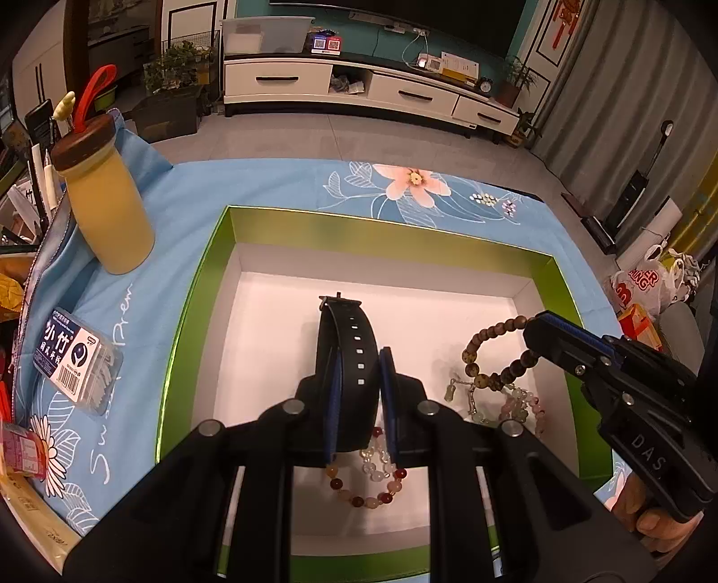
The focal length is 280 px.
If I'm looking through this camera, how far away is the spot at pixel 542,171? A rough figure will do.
182 cm
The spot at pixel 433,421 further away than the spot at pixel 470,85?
no
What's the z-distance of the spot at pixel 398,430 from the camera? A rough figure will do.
7 cm
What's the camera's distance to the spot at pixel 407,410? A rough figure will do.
8 cm
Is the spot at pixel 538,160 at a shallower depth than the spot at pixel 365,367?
no
